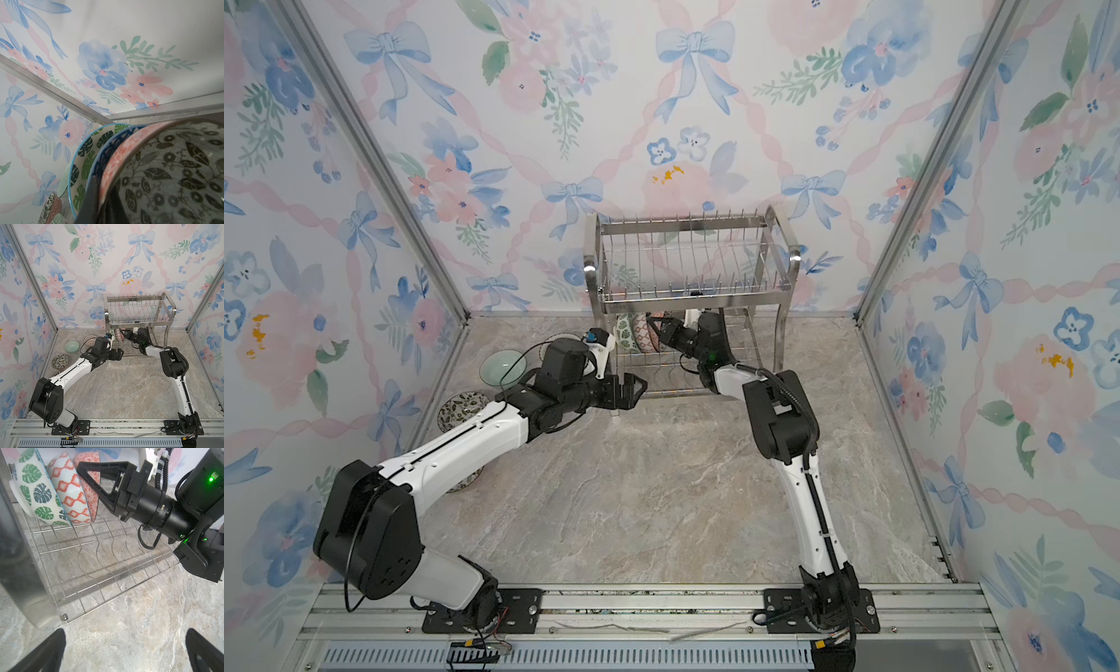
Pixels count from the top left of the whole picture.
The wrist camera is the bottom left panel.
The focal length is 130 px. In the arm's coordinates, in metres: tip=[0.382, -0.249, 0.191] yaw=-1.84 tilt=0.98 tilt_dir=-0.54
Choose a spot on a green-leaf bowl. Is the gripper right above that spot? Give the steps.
Green-leaf bowl: at (35, 490)
Spot straight below the gripper: (91, 632)
Offset right in the picture ≈ -0.113 m
Offset up in the picture ≈ 0.165 m
Picture right, in the arm's axes = (cos(yaw), sin(yaw)) = (cos(-1.84), sin(-1.84)) = (-0.266, -0.964)
Picture up, in the arm's axes = (-sin(yaw), cos(yaw)) = (0.964, -0.266)
Move = offset right * picture right + offset up * picture up = -0.113 * (-0.266, -0.964) + 0.165 * (0.964, -0.266) = (0.189, 0.065) m
Target = tip + move = (0.382, -0.249) + (0.189, 0.065) = (0.571, -0.184) m
Distance to move = sqrt(0.189^2 + 0.065^2) = 0.200 m
Lined up (within 0.02 m)? 0.200 >= 0.02, so no
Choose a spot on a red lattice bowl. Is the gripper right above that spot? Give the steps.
Red lattice bowl: at (69, 492)
Spot straight below the gripper: (91, 632)
Offset right in the picture ≈ -0.073 m
Offset up in the picture ≈ 0.183 m
Picture right, in the arm's axes = (cos(yaw), sin(yaw)) = (cos(-1.84), sin(-1.84)) = (-0.266, -0.964)
Picture up, in the arm's axes = (-sin(yaw), cos(yaw)) = (0.964, -0.266)
Move = offset right * picture right + offset up * picture up = -0.073 * (-0.266, -0.964) + 0.183 * (0.964, -0.266) = (0.196, 0.022) m
Target = tip + move = (0.382, -0.249) + (0.196, 0.022) = (0.578, -0.227) m
Distance to move = sqrt(0.196^2 + 0.022^2) = 0.197 m
Lined up (within 0.02 m)? 0.197 >= 0.02, so no
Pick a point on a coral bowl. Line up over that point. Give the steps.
Coral bowl: at (90, 492)
Spot straight below the gripper: (91, 632)
Offset right in the picture ≈ -0.043 m
Offset up in the picture ≈ 0.199 m
Picture right, in the arm's axes = (cos(yaw), sin(yaw)) = (cos(-1.84), sin(-1.84)) = (-0.266, -0.964)
Picture up, in the arm's axes = (-sin(yaw), cos(yaw)) = (0.964, -0.266)
Move = offset right * picture right + offset up * picture up = -0.043 * (-0.266, -0.964) + 0.199 * (0.964, -0.266) = (0.203, -0.011) m
Target = tip + move = (0.382, -0.249) + (0.203, -0.011) = (0.585, -0.260) m
Distance to move = sqrt(0.203^2 + (-0.011)^2) = 0.203 m
Lined up already (within 0.02 m)? 0.203 >= 0.02, so no
